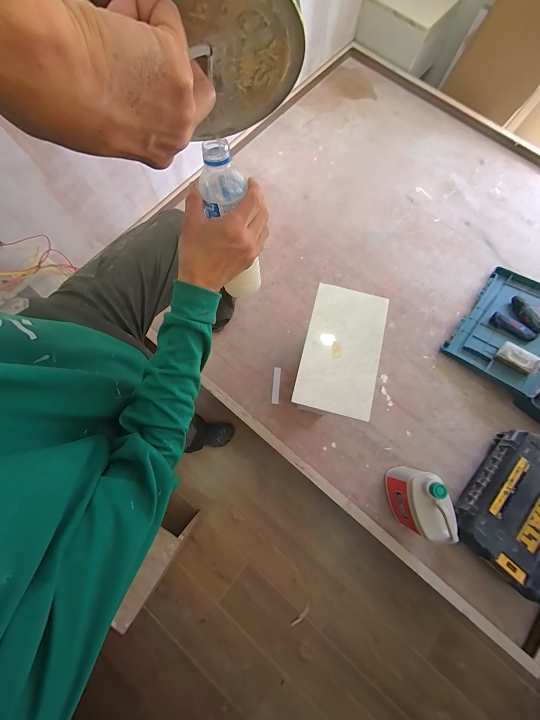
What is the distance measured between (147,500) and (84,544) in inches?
2.60

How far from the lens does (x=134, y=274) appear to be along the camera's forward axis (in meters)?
0.548

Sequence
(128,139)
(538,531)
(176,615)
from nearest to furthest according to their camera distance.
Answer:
(128,139) → (538,531) → (176,615)

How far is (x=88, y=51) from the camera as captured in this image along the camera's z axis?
124 mm

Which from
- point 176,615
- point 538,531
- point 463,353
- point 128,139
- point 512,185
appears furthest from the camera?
point 512,185

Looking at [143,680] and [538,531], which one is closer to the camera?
[538,531]

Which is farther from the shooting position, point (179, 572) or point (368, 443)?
point (179, 572)

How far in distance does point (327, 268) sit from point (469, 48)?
131.0 cm

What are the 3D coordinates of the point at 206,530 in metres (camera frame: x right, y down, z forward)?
(-0.275, 0.741, 1.186)

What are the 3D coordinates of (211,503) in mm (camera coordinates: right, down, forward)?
(-263, 642, 1218)

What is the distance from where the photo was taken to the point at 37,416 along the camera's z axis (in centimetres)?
26.6

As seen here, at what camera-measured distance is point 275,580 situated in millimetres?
1117

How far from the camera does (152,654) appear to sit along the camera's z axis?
47.17 inches

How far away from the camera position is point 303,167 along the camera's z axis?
1270 millimetres

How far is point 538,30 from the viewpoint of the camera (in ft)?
3.856

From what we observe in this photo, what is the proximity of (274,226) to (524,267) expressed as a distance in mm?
1080

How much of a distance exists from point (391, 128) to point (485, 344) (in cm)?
114.7

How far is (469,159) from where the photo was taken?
130.2 centimetres

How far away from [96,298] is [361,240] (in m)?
1.064

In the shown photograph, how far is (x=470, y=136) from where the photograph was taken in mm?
1327

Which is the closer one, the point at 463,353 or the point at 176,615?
the point at 463,353

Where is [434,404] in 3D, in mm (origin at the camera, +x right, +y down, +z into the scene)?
(621, 168, 1027)

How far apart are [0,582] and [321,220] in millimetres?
1331
